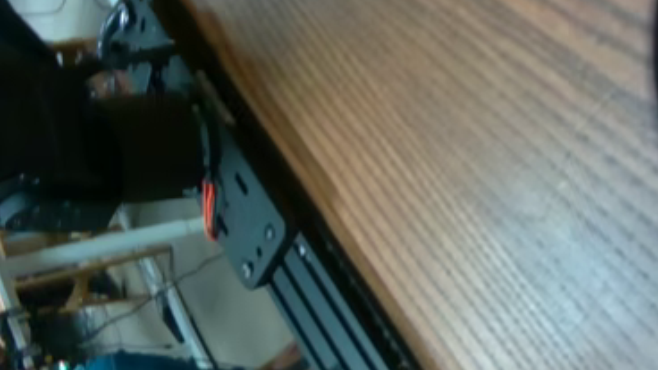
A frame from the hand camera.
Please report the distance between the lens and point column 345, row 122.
30.1 cm.
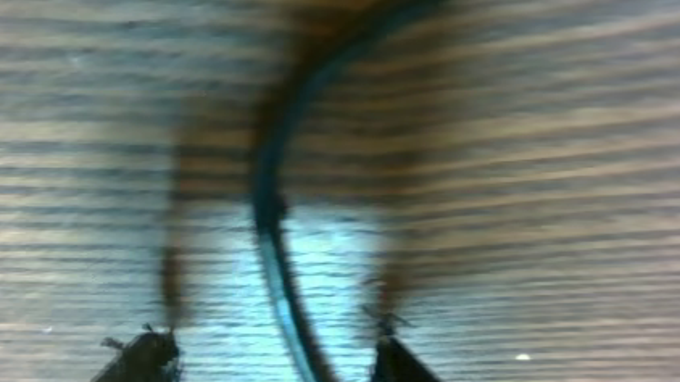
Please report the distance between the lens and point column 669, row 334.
10.7 cm.
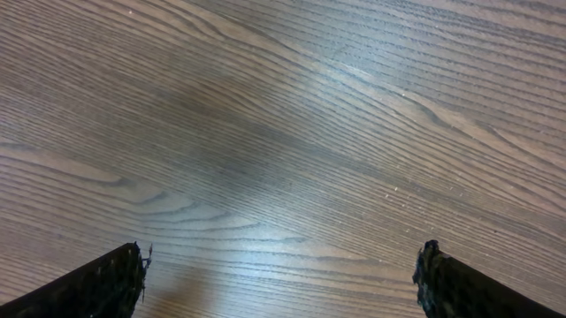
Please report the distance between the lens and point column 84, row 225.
27.7 cm.
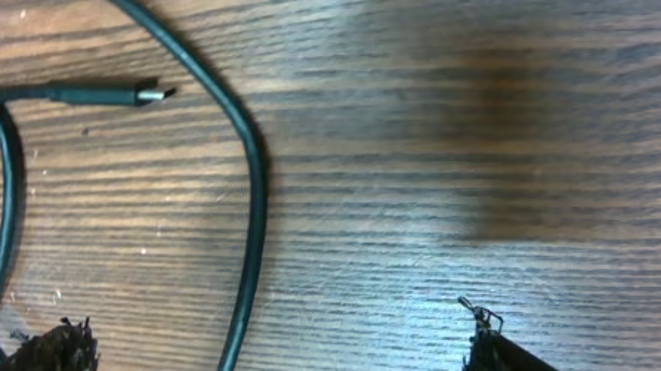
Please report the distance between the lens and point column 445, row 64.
10.9 cm.
